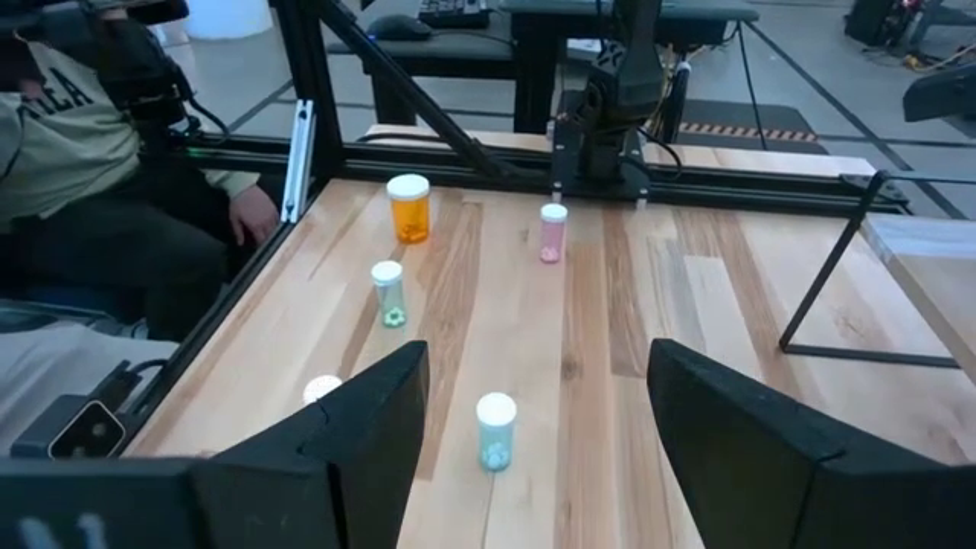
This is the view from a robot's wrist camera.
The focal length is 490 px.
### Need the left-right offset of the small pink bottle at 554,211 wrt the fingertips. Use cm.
5.0 cm right

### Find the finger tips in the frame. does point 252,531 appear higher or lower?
Lower

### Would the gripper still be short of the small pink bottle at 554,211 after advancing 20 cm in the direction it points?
Yes

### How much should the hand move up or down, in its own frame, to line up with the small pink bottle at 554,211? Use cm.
6.1 cm down

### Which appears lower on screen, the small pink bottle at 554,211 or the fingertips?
The fingertips

